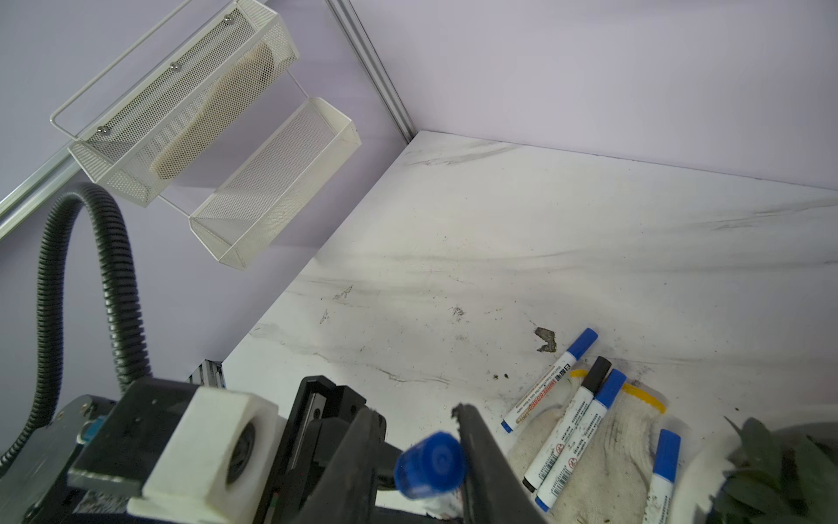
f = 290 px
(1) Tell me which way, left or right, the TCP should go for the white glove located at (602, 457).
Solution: right
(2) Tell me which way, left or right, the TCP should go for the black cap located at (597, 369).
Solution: right
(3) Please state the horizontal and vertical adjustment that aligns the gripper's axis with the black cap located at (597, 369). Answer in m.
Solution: right 0.184 m and down 0.139 m
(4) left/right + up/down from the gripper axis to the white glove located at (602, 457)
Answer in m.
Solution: right 0.172 m and down 0.184 m
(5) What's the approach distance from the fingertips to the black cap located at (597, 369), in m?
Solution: 0.148 m
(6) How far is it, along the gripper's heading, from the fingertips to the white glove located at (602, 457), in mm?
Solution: 95 mm
